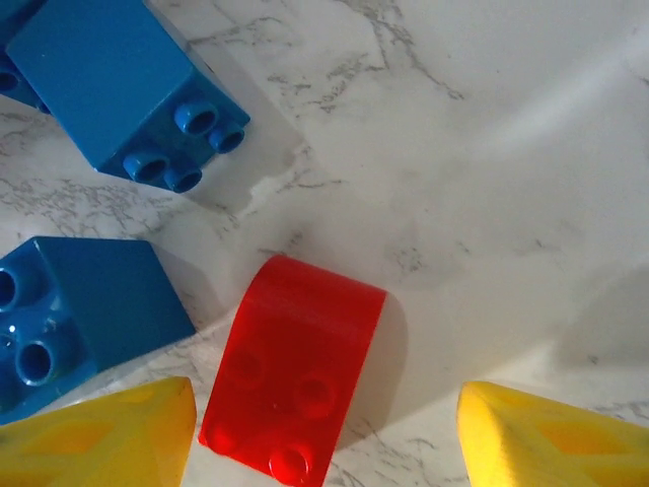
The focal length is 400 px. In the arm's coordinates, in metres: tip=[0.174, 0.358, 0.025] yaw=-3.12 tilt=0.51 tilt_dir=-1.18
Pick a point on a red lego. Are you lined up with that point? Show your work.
Red lego: at (305, 322)
Going straight down, the gripper lands at: (326, 400)
Error right in the image ≈ -0.005 m
Error up in the image ≈ 0.018 m
Image right, in the arm's axes = (cos(yaw), sin(yaw)) = (cos(-3.12), sin(-3.12)) = (-1.000, -0.022)
Image up, in the arm's axes = (-sin(yaw), cos(yaw)) = (0.022, -1.000)
Move = error right × image right + error up × image up = -0.005 × (-1.000, -0.022) + 0.018 × (0.022, -1.000) = (0.005, -0.018) m
New position = tip + move = (0.174, 0.358) + (0.005, -0.018) = (0.179, 0.340) m
Distance to move = √(0.005² + (-0.018)²) = 0.019 m
Lined up (within 0.02 m)? 0.019 < 0.02, so yes
